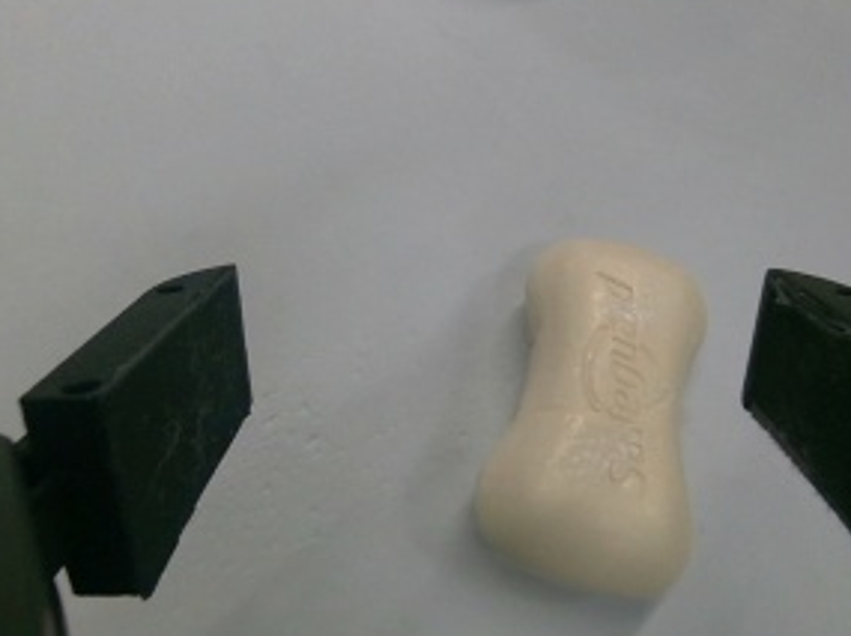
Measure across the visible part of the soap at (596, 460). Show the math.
True span ≈ 8.7 cm
Edges: (565, 586), (648, 256)
Apparent span = sqrt((648 - 565)^2 + (586 - 256)^2) = 340 px
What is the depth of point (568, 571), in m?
0.141
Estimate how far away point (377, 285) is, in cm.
19.4
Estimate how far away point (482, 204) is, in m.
0.214
